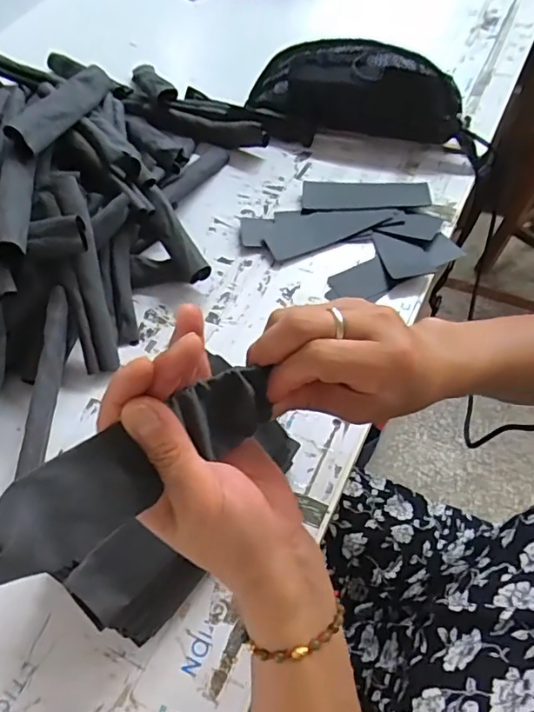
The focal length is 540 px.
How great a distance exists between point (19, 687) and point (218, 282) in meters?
0.417

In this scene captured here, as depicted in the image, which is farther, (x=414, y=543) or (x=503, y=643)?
(x=414, y=543)

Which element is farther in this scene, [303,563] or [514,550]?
[514,550]

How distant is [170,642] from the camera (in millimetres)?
397

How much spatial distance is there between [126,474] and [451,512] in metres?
0.481

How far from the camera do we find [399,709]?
0.298 meters

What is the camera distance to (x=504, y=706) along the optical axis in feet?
0.827

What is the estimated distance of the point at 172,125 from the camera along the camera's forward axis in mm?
745

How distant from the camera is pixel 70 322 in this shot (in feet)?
1.708

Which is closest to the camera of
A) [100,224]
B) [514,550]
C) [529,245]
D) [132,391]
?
[132,391]

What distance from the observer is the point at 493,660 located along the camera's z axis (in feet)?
0.918

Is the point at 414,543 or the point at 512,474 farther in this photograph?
the point at 512,474

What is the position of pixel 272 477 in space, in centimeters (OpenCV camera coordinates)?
(0.3, 6.7, 29.5)

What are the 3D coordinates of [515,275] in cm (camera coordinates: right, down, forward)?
(74.7, -24.2, 166.2)

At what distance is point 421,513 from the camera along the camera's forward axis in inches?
24.00

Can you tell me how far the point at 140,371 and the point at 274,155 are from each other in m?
0.567

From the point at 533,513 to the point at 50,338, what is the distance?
1.365ft

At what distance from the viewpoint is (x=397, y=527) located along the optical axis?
59.3 centimetres

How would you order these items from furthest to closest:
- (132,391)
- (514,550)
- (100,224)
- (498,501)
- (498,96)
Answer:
(498,501) > (498,96) > (100,224) > (514,550) > (132,391)

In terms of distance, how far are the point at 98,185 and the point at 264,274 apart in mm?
202

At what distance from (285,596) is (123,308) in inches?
14.99

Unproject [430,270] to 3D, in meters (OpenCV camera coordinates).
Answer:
(0.174, -0.090, 0.585)

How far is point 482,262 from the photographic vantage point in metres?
1.590
